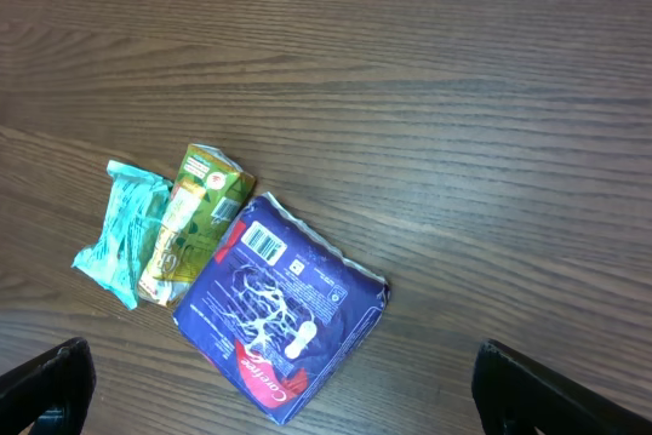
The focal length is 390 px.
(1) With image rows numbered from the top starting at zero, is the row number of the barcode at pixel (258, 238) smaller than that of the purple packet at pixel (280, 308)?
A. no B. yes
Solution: B
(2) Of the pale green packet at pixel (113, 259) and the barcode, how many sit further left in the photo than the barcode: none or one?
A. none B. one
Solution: B
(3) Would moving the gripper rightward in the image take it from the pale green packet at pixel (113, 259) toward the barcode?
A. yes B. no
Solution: A
